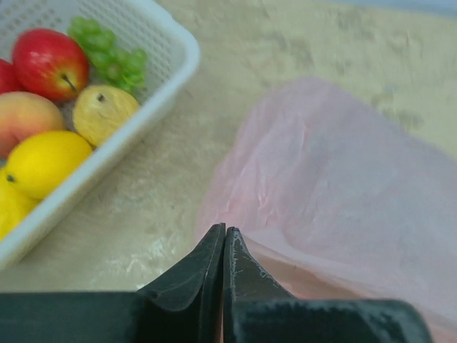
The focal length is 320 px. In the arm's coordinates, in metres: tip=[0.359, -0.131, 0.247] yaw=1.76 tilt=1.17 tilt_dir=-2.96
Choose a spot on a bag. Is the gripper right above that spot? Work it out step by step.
Bag: pixel (370, 219)
Going straight down, the gripper lands at: (228, 267)
Offset right in the picture ≈ 0.152 m
Offset up in the picture ≈ 0.048 m
Picture right, in the arm's axes = (cos(yaw), sin(yaw)) = (cos(1.76), sin(1.76)) = (-0.188, 0.982)
Picture up, in the arm's axes = (-sin(yaw), cos(yaw)) = (-0.982, -0.188)
Move = offset right × picture right + offset up × picture up = 0.152 × (-0.188, 0.982) + 0.048 × (-0.982, -0.188) = (-0.076, 0.140) m
New position = tip + move = (0.359, -0.131) + (-0.076, 0.140) = (0.283, 0.009) m
Length of the move = √((-0.076)² + 0.140²) = 0.159 m
Lined up (within 0.02 m)? 0.159 ≥ 0.02, so no
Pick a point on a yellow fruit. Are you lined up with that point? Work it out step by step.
Yellow fruit: pixel (48, 156)
Going straight down, the gripper lands at: (228, 267)
Offset right in the picture ≈ -0.172 m
Offset up in the picture ≈ 0.094 m
Picture right, in the arm's axes = (cos(yaw), sin(yaw)) = (cos(1.76), sin(1.76)) = (-0.188, 0.982)
Picture up, in the arm's axes = (-sin(yaw), cos(yaw)) = (-0.982, -0.188)
Move = offset right × picture right + offset up × picture up = -0.172 × (-0.188, 0.982) + 0.094 × (-0.982, -0.188) = (-0.060, -0.187) m
New position = tip + move = (0.359, -0.131) + (-0.060, -0.187) = (0.299, -0.318) m
Length of the move = √((-0.060)² + (-0.187)²) = 0.196 m
Lined up (within 0.02 m)? 0.196 ≥ 0.02, so no
